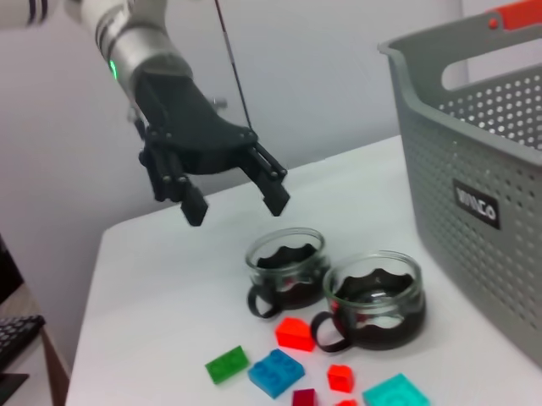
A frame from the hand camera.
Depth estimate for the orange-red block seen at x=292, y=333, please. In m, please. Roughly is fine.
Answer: 0.42m.
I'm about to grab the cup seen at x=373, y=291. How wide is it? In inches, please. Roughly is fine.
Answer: 3in.
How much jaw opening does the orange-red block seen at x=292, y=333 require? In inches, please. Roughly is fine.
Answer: 1in.
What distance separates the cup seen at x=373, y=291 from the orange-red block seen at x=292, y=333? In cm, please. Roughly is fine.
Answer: 8cm.
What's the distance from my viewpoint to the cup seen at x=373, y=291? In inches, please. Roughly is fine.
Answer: 17in.
